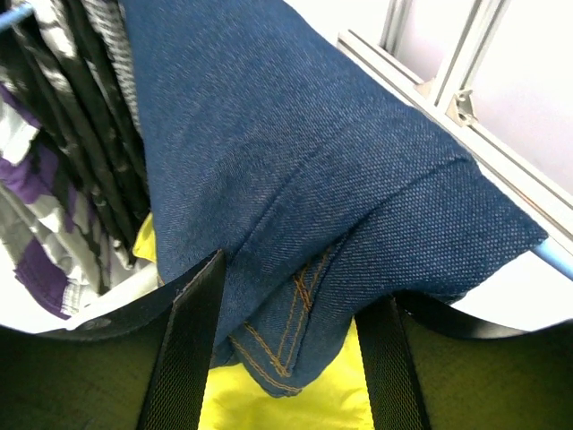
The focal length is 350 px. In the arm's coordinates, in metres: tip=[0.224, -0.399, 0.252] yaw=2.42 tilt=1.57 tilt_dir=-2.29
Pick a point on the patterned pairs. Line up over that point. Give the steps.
Patterned pairs: at (54, 179)
Where the gripper would land: (285, 259)
Gap right in the picture: about -0.171 m
Gap up in the picture: about 0.103 m
Picture right, in the arm's axes = (cos(yaw), sin(yaw)) = (cos(2.42), sin(2.42)) = (-0.751, 0.661)
Picture up, in the arm's axes = (-sin(yaw), cos(yaw)) = (-0.661, -0.751)
Move = gap right * picture right + gap up * picture up = -0.171 * (-0.751, 0.661) + 0.103 * (-0.661, -0.751) = (0.060, -0.190) m
Goal = tip + move = (0.224, -0.399) + (0.060, -0.190) = (0.284, -0.589) m
Distance to move = sqrt(0.060^2 + (-0.190)^2) = 0.199 m
Already lined up (within 0.02 m)? 0.199 >= 0.02, so no
